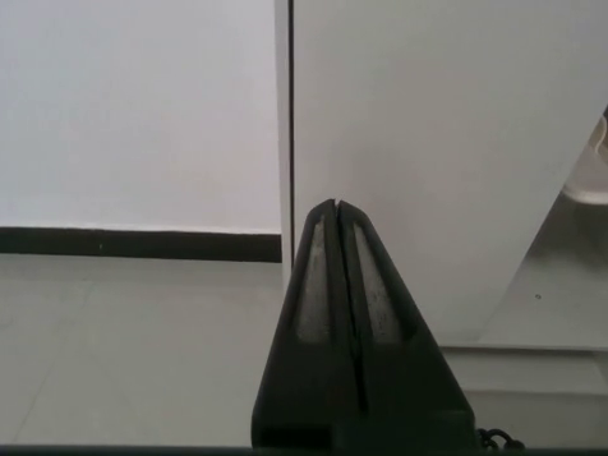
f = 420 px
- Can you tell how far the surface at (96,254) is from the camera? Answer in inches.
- 35.7 in
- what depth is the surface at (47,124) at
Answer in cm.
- 71.0 cm
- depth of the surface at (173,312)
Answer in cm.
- 81.7 cm
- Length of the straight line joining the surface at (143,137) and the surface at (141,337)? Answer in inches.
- 14.5 in
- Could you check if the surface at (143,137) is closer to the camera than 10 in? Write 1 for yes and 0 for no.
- 0
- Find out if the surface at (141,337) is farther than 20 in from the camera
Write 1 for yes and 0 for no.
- 1
